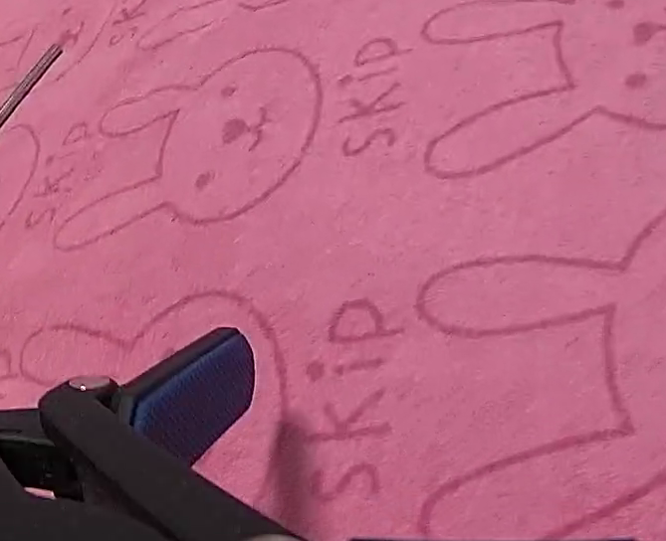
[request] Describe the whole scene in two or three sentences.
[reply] Pink fabric fills most of the view, covered with outlined rabbit faces and the word "SKiP" in a darker pink. A black gripper with a dark blue textured pad reaches in from the lower left and casts a shadow on the cloth. A thin metallic rod-like object is visible at the upper left edge.
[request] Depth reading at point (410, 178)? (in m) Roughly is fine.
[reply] I'd say 0.20 meters.
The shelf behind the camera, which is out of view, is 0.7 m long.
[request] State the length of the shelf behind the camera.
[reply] 0.7 m
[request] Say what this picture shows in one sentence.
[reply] A black gripper with a dark blue pad is held over pink fabric printed with line-drawn rabbits and lettering.
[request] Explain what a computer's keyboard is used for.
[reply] A keyboard is used to type text and enter commands into a computer.
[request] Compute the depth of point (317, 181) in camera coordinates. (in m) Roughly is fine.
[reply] Estimated at 0.22 meters.
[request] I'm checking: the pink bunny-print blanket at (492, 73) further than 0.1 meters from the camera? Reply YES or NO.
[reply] YES
